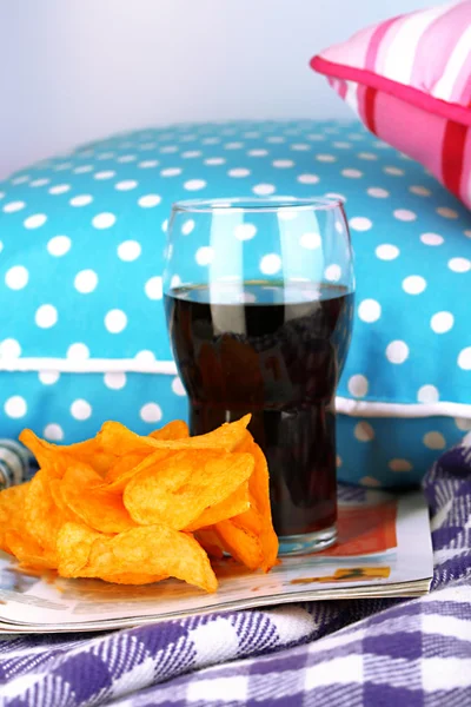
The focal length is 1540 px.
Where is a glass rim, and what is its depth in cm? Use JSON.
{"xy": [257, 204], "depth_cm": 64.1}
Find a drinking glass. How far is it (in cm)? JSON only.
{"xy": [266, 339], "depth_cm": 62.7}
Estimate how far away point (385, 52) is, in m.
0.746
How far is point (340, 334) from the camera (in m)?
0.646
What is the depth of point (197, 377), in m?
0.650
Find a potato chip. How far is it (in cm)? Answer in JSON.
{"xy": [137, 555], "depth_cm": 57.9}
